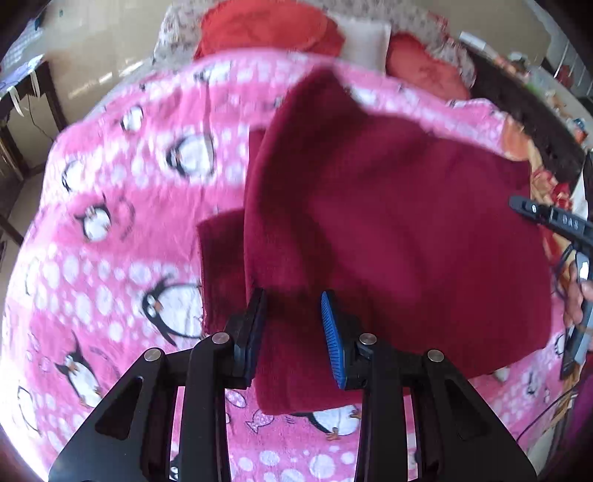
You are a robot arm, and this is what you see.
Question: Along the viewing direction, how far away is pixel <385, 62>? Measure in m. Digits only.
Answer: 0.560

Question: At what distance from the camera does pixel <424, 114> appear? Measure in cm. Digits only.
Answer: 24.6

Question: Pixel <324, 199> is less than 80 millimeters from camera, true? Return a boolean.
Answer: False

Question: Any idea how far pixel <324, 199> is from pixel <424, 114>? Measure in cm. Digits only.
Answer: 23.9

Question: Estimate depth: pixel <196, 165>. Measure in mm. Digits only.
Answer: 192

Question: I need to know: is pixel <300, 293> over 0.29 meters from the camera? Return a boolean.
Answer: False

